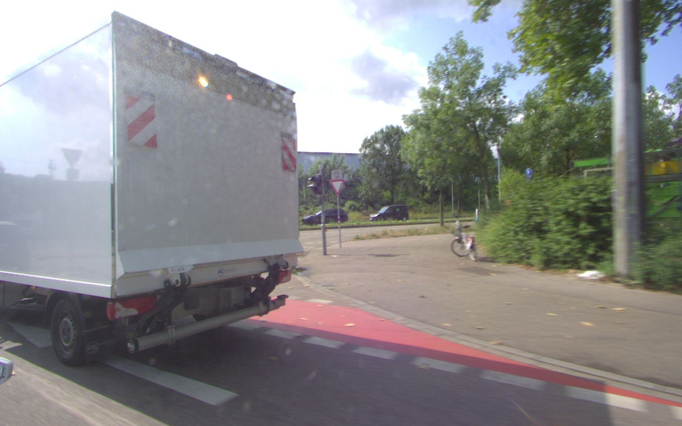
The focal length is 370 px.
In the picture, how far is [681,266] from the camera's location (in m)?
5.82

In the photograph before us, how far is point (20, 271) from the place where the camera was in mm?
4084

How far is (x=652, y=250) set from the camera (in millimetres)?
6168

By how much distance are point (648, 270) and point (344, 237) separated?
60.1ft

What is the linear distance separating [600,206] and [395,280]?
4141 millimetres

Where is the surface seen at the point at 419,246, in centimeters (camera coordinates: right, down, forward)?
(328, 133, 1555)

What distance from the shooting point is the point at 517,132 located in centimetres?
2173

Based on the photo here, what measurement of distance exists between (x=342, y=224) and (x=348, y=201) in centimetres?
2199

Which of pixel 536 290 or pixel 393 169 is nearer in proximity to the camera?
pixel 536 290

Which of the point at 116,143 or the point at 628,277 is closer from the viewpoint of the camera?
the point at 116,143

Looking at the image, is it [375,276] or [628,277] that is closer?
[628,277]

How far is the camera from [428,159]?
591 inches

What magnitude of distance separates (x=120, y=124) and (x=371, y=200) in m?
55.6

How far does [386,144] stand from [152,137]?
46.4 meters

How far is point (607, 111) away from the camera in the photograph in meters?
6.68

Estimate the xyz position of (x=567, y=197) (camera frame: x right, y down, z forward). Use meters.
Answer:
(4.96, -0.32, 8.13)

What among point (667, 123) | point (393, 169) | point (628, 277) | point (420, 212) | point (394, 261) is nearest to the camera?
point (628, 277)

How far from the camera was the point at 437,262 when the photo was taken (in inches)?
418

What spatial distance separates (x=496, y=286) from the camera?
7.06 meters

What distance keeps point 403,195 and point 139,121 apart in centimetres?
6083

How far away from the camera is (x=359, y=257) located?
41.7 feet

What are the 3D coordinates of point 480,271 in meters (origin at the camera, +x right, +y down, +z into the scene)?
(3.28, 1.33, 8.77)

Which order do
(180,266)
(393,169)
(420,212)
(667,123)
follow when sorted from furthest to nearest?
(420,212) → (393,169) → (667,123) → (180,266)
